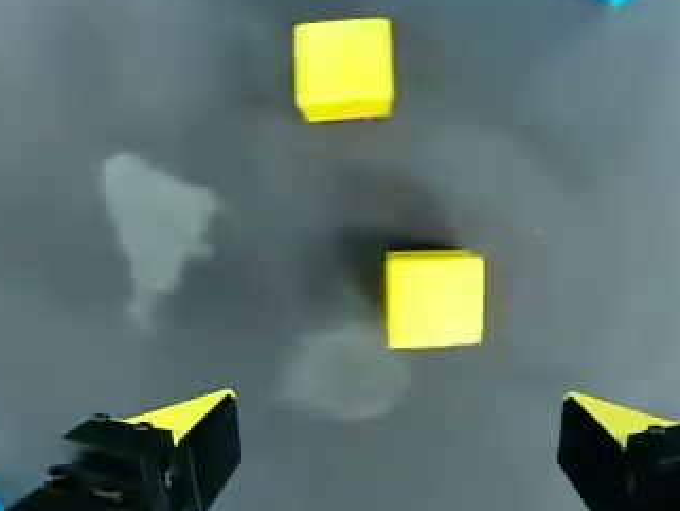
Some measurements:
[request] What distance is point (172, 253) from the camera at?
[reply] about 7 inches
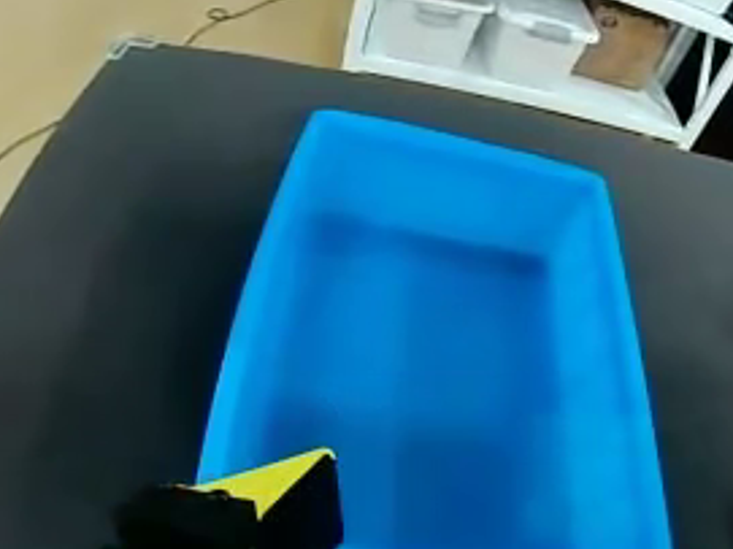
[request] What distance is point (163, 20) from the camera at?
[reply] about 72 inches
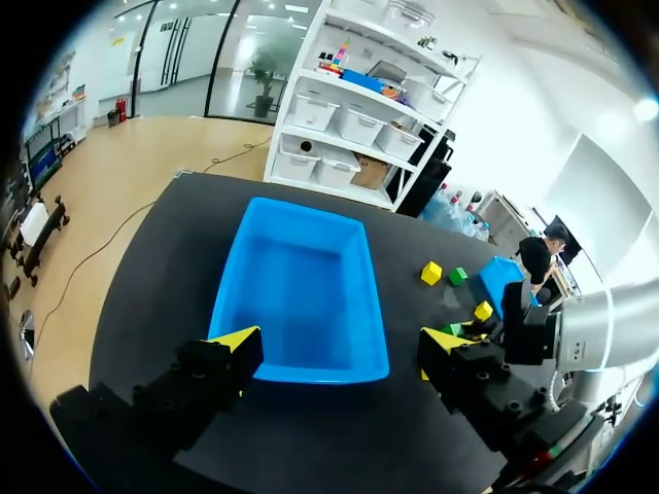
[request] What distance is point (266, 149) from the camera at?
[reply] about 80 inches
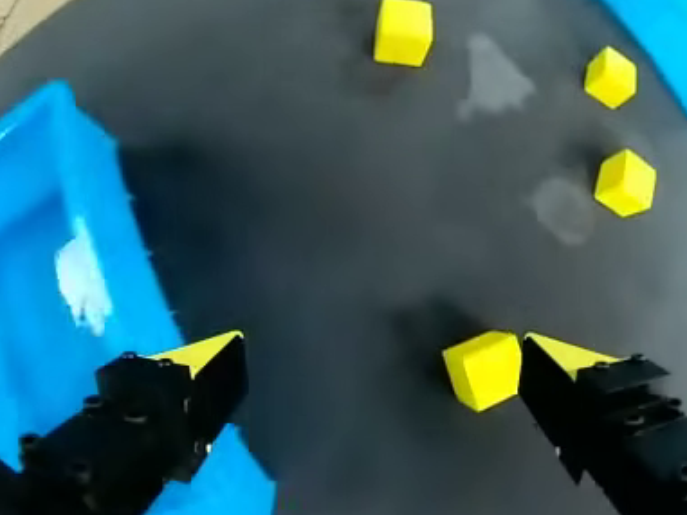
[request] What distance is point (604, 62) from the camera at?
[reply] about 8 inches
